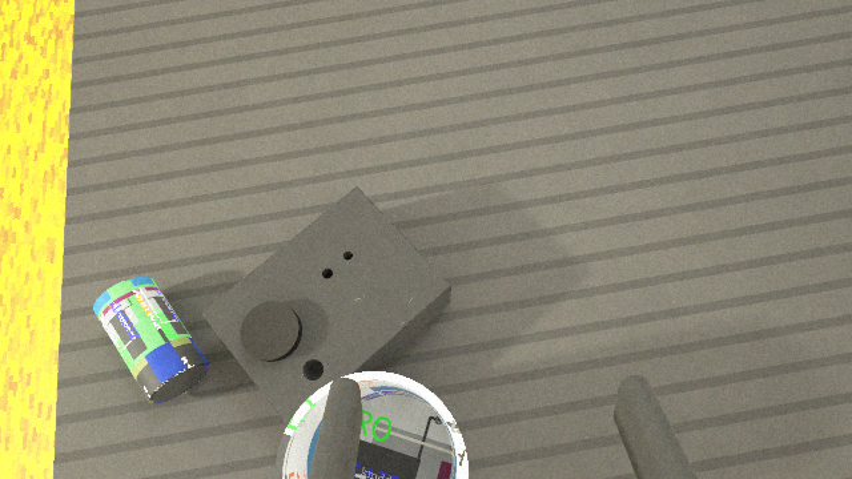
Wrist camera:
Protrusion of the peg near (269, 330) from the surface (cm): 0.7 centimeters
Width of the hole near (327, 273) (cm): 0.5 centimeters
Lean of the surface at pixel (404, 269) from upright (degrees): 90 deg
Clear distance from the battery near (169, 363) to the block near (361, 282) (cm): 1.7 centimeters
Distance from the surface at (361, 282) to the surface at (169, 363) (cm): 10.5 centimeters
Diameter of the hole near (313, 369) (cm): 1.0 centimeters
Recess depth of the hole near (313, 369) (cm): 1.2 centimeters
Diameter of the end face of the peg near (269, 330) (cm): 2.8 centimeters
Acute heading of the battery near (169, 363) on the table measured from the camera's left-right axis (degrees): 51 deg
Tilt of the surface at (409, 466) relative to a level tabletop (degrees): 0 deg
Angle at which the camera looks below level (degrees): 72 deg
